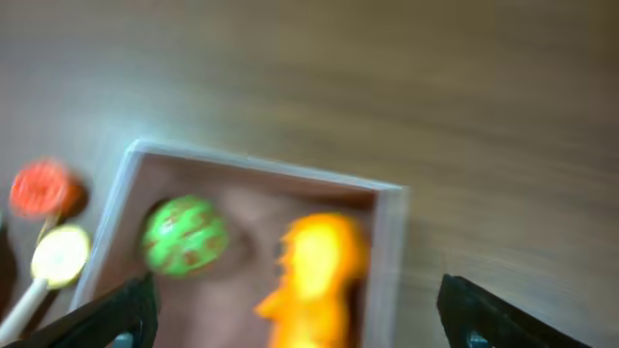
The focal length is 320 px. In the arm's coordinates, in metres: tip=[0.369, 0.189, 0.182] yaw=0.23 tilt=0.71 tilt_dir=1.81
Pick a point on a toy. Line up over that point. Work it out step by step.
Toy: pixel (318, 266)
Where the gripper would land: (307, 274)
Gap right in the image ≈ 0.008 m
Gap up in the image ≈ 0.005 m
Image right, in the arm's axes = (cos(yaw), sin(yaw)) = (cos(0.23), sin(0.23)) = (0.974, 0.228)
Image up, in the arm's axes = (-sin(yaw), cos(yaw)) = (-0.228, 0.974)
Move = gap right × image right + gap up × image up = 0.008 × (0.974, 0.228) + 0.005 × (-0.228, 0.974) = (0.007, 0.007) m
New position = tip + move = (0.369, 0.189) + (0.007, 0.007) = (0.376, 0.196) m
Length of the move = √(0.007² + 0.007²) = 0.010 m
Lined up already (within 0.02 m)? 0.010 < 0.02, so yes
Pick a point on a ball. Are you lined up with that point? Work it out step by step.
Ball: pixel (185, 235)
Where the gripper would land: (307, 274)
Gap right in the image ≈ -0.093 m
Gap up in the image ≈ 0.027 m
Image right, in the arm's axes = (cos(yaw), sin(yaw)) = (cos(0.23), sin(0.23)) = (0.974, 0.228)
Image up, in the arm's axes = (-sin(yaw), cos(yaw)) = (-0.228, 0.974)
Move = gap right × image right + gap up × image up = -0.093 × (0.974, 0.228) + 0.027 × (-0.228, 0.974) = (-0.097, 0.005) m
New position = tip + move = (0.369, 0.189) + (-0.097, 0.005) = (0.272, 0.194) m
Length of the move = √((-0.097)² + 0.005²) = 0.097 m
Lined up (within 0.02 m)? 0.097 ≥ 0.02, so no
